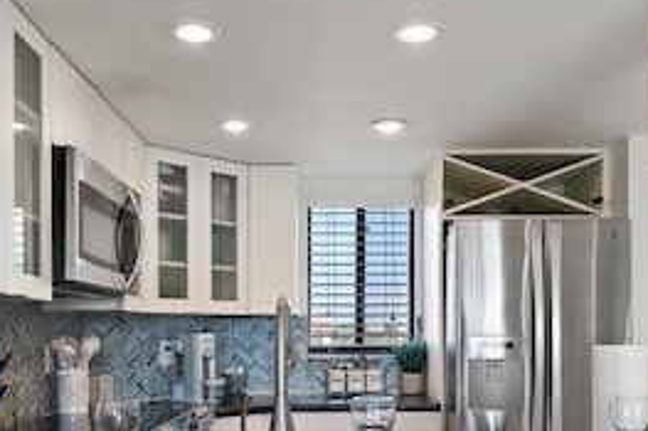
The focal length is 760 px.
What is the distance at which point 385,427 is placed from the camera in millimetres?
1541

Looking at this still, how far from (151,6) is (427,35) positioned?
79 centimetres

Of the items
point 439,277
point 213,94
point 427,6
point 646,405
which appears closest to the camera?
point 646,405

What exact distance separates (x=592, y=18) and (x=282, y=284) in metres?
2.13

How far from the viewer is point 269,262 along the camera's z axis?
3.86m

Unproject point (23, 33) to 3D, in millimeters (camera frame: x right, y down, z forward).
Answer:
(-811, -480, 2087)

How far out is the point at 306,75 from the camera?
2.65 m

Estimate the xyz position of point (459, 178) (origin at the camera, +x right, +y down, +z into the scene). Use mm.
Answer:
(658, -164, 3839)

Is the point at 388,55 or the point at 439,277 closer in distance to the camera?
the point at 388,55

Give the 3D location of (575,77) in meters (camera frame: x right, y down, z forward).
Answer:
(0.84, -0.45, 2.69)

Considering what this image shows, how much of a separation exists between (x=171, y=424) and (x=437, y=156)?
1884 mm

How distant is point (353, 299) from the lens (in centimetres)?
431

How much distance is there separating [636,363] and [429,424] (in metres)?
1.99

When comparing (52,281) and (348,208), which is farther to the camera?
(348,208)

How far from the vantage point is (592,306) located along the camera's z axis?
3.36 meters

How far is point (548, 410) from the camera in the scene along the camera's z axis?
3282mm

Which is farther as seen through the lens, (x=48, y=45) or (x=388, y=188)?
(x=388, y=188)

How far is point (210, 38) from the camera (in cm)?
230

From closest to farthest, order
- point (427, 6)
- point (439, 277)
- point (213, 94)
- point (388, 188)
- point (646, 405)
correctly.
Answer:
1. point (646, 405)
2. point (427, 6)
3. point (213, 94)
4. point (439, 277)
5. point (388, 188)

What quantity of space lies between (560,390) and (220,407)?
158cm

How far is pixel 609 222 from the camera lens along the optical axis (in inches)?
135

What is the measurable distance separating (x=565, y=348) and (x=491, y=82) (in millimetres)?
1282

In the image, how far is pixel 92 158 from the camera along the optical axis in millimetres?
2588
